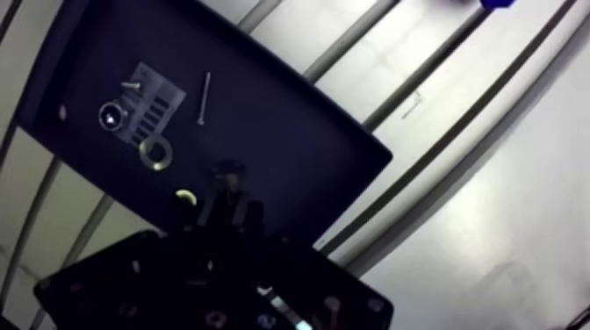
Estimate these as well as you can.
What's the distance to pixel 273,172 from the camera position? 217 millimetres
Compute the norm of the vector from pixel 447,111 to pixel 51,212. 313 millimetres
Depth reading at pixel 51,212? 222 millimetres
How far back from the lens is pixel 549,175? 230 millimetres
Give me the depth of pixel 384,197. 243 millimetres
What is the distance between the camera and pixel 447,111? 214 millimetres
